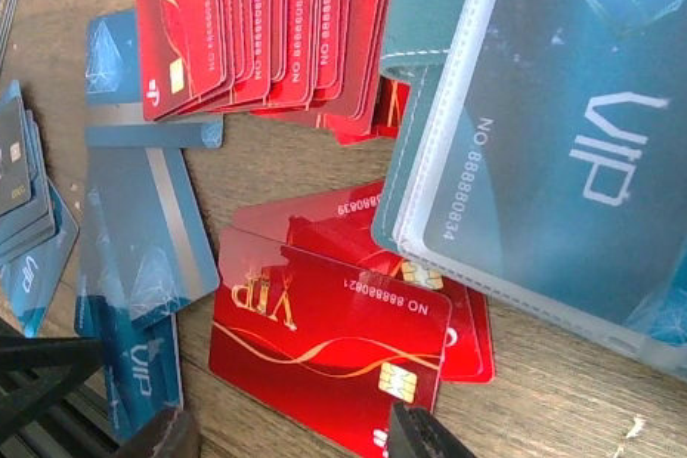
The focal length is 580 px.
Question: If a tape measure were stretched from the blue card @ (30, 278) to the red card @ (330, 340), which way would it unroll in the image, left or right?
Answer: Right

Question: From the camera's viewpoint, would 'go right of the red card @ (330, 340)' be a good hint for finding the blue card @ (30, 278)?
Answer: No

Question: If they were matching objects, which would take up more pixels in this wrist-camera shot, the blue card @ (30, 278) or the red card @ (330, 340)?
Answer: The red card

